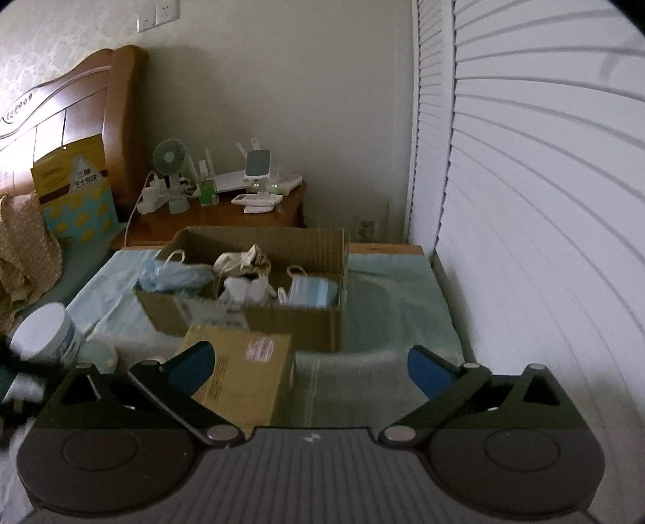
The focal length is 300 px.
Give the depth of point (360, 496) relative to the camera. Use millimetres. Point (360, 496) sits about 37 mm away.
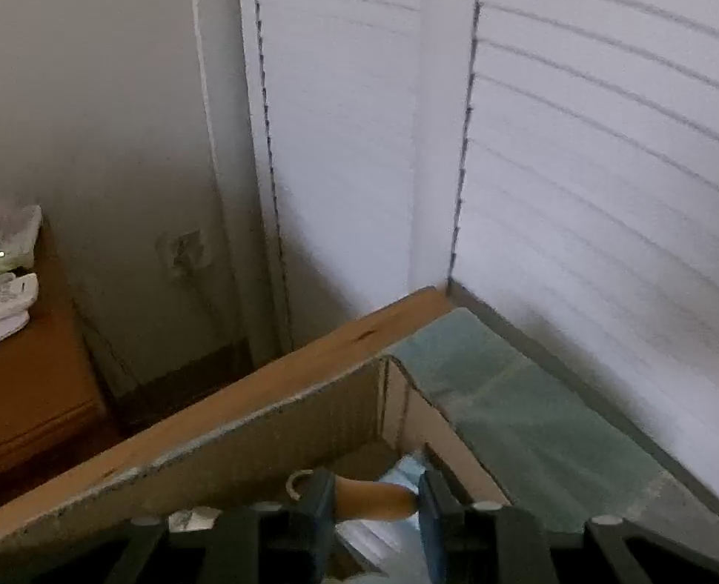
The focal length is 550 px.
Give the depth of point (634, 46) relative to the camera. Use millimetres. Point (634, 46) sits about 243 mm away.
